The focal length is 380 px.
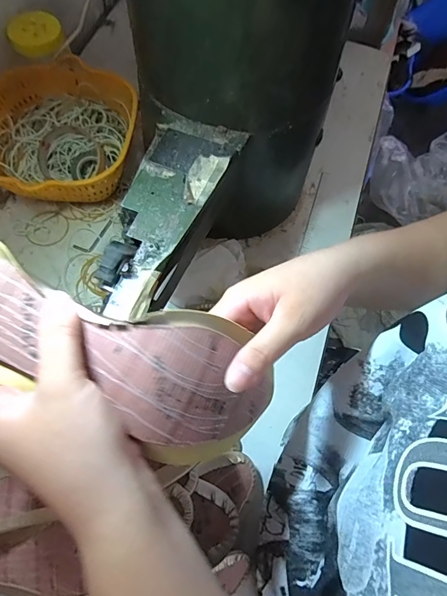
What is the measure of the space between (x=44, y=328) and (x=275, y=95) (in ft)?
0.904

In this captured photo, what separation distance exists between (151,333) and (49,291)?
0.068 metres

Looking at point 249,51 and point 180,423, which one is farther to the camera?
point 249,51

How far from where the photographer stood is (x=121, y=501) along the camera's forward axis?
0.617ft

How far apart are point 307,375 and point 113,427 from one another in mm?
311

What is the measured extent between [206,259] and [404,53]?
1.496 metres

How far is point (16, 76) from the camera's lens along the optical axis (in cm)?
52.4

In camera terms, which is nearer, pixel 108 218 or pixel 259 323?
pixel 259 323

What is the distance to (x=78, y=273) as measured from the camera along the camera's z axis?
0.497 metres

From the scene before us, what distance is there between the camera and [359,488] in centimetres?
23.2

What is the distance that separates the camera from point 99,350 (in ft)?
0.748

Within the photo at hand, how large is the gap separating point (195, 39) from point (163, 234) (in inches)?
6.13

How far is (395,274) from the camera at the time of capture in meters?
0.296

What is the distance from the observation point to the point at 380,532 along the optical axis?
0.637ft

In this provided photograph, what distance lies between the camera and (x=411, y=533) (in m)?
0.174

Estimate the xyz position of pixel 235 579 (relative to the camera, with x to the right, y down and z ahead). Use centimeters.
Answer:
(1.1, 27.4, 36.7)

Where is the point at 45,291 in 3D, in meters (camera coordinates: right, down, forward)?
(-0.109, -0.004, 0.232)

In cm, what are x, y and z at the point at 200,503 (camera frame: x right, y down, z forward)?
(-2.0, 18.0, 32.8)

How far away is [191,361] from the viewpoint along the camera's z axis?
0.786ft

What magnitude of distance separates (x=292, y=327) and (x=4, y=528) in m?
0.269

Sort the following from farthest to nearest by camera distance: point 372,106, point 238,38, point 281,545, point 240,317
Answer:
point 372,106, point 281,545, point 238,38, point 240,317

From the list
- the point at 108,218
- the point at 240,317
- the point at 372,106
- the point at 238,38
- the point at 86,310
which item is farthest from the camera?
the point at 372,106
